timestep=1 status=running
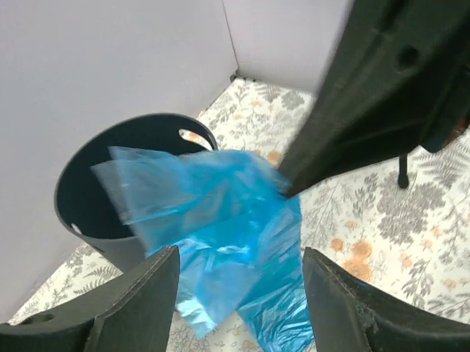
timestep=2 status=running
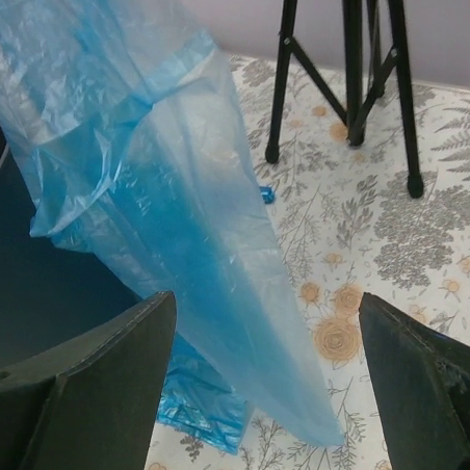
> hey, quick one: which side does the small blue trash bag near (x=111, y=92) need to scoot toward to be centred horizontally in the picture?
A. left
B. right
B.
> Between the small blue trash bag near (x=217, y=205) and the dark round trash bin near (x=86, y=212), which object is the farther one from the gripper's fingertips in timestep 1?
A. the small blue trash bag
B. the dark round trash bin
B.
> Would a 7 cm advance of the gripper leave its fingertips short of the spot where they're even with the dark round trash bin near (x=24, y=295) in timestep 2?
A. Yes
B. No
B.
